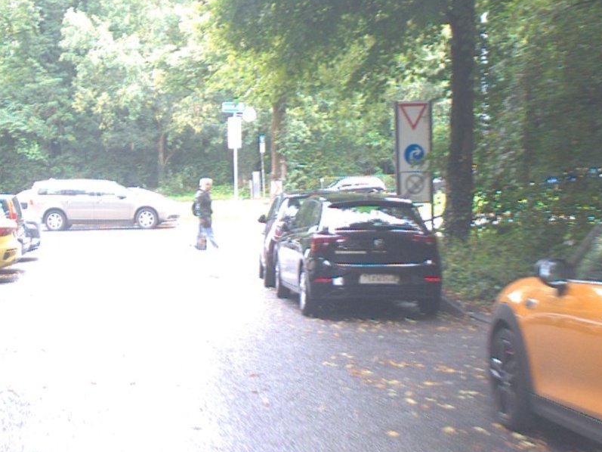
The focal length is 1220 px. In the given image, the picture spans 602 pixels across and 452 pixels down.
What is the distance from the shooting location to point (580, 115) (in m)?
16.0

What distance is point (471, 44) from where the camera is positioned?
67.5 feet

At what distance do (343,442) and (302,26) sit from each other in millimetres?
16952

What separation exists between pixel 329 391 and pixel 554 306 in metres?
2.28

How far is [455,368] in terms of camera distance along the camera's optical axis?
1026 cm

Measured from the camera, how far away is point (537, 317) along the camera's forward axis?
24.3 feet

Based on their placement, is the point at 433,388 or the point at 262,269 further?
the point at 262,269

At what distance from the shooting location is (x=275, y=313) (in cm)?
1514

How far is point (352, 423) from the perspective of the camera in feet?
25.9

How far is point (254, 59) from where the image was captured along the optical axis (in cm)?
2389

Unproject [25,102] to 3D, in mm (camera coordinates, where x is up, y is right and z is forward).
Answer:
(7473, -17587, 76484)

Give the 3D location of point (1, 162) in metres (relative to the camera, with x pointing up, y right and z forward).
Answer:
(3.69, -18.46, 74.07)

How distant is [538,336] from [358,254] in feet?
24.4

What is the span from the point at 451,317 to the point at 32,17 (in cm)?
6242

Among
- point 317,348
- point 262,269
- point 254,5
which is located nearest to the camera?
point 317,348

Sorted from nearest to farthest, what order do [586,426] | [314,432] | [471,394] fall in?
[586,426] → [314,432] → [471,394]

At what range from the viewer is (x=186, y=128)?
7087cm

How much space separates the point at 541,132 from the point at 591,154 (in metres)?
0.88

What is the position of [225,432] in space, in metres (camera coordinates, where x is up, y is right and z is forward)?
(-1.20, -0.46, 7.51)

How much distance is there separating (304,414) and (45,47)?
231 ft

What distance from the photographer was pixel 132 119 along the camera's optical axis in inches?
3023

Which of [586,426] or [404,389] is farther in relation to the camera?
[404,389]

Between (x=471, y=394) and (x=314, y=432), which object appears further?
(x=471, y=394)
